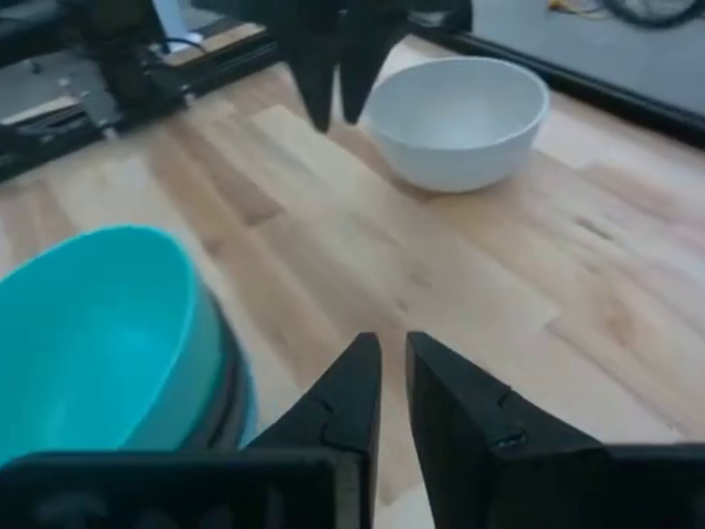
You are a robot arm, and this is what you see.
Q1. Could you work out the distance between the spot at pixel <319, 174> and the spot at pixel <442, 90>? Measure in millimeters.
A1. 144

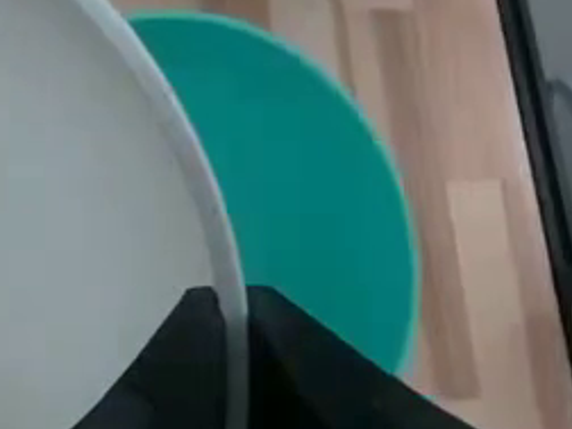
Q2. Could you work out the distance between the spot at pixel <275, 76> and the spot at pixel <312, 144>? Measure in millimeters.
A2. 28

